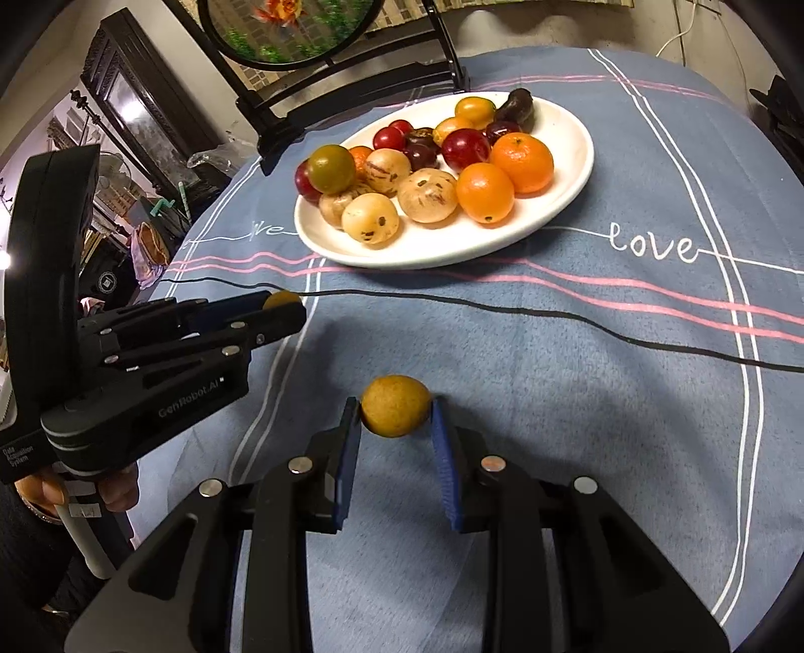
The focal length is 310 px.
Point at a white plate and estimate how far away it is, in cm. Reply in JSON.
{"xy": [425, 239], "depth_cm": 20.6}
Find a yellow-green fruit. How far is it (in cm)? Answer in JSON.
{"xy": [395, 404], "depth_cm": 11.1}
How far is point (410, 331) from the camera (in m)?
0.183
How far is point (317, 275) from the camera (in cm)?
23.9
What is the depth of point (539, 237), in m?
0.177
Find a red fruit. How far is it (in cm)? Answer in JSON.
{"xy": [465, 148], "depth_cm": 20.1}
